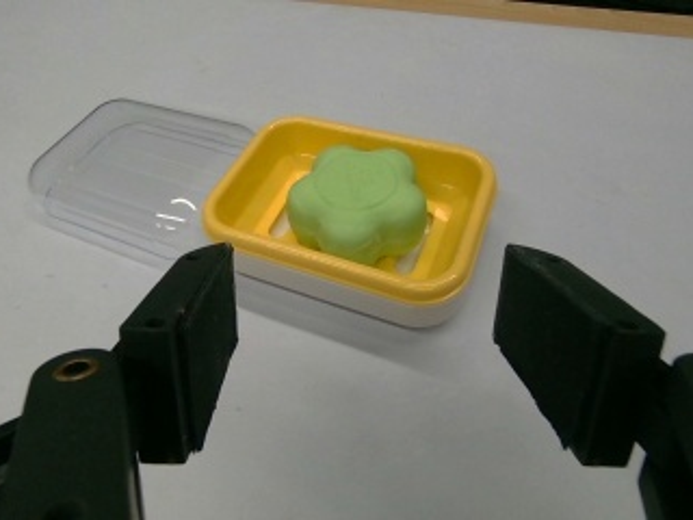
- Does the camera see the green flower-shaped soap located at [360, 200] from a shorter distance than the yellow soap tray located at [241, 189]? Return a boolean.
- true
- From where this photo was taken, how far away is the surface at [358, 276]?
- 19.7 centimeters
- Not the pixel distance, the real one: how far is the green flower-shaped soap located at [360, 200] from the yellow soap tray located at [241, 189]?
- 7.3 centimeters
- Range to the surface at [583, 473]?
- 18.0 centimeters
